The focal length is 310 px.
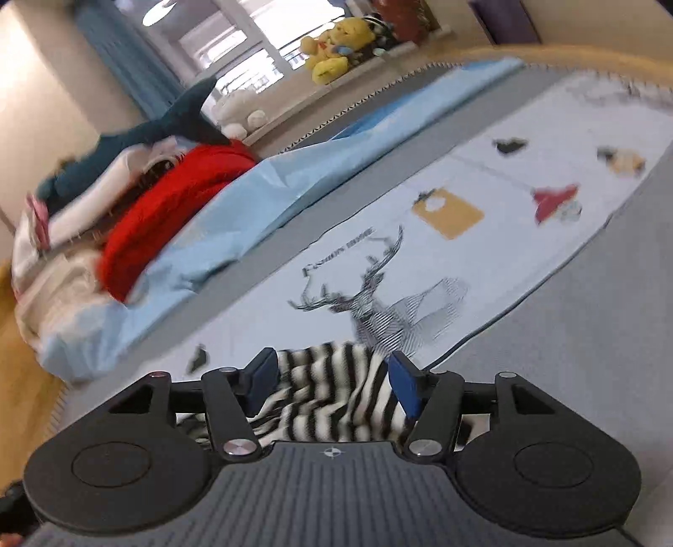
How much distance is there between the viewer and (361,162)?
2.107 feet

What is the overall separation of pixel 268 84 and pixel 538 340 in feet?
7.084

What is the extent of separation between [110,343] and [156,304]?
24.9 centimetres

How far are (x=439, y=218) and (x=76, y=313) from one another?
107.4cm

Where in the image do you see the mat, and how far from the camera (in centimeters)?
(525, 252), 27.1 centimeters

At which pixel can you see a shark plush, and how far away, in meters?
(168, 122), 0.784 meters

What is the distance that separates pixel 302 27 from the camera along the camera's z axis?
5.087 feet

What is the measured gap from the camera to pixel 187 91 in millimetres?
723

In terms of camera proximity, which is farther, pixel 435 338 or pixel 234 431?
pixel 435 338

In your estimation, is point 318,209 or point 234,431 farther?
point 318,209

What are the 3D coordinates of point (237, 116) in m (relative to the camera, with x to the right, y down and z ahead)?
(-0.405, -0.697, 1.146)

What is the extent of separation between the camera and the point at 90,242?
81.5cm

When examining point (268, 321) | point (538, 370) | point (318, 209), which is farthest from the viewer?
point (318, 209)

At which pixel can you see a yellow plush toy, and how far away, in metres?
[336,46], 1.068 metres

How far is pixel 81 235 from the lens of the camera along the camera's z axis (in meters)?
0.789

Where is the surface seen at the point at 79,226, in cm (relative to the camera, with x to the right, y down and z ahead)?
(-83.9, -18.6, 77.1)

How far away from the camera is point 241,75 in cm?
170.7

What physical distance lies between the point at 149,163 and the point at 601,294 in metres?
1.034

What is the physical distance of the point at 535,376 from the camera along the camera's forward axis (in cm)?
19.3

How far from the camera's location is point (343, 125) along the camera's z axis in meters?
0.986
